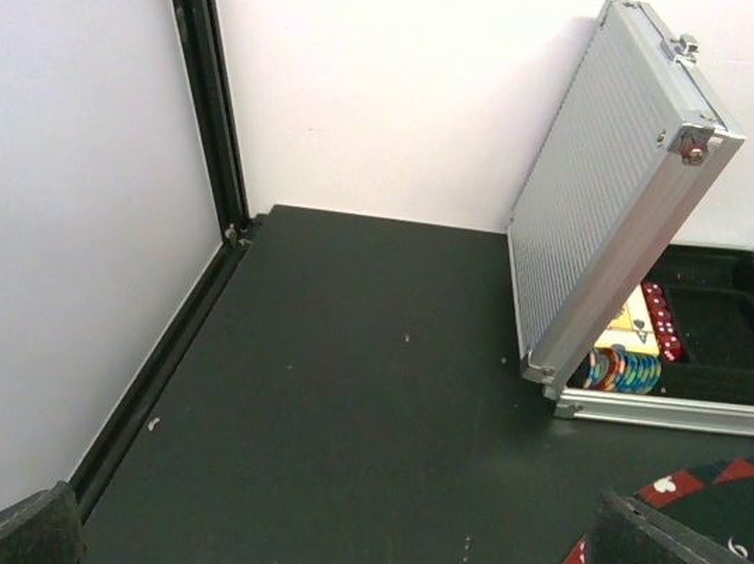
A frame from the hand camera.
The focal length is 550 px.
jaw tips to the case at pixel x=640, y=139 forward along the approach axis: 25.1cm.
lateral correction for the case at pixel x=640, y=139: Right.
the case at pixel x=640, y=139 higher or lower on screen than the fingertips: Higher.
